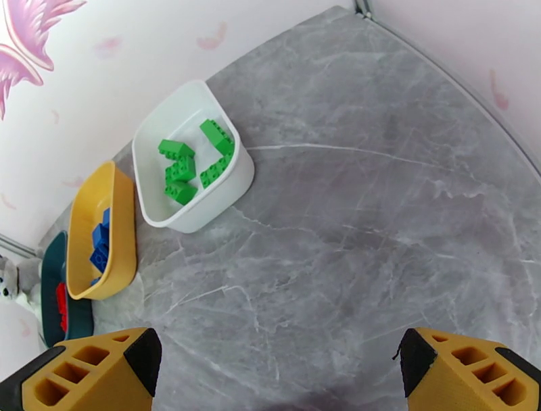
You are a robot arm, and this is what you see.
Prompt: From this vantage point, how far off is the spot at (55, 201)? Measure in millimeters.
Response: roughly 597mm

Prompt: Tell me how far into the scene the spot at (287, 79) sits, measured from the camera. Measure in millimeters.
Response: roughly 427mm

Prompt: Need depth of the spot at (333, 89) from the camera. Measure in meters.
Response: roughly 0.378m

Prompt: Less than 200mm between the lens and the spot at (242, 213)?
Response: nope

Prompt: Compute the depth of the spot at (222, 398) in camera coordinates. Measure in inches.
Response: roughly 10.6in

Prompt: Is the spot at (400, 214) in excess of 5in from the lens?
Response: yep

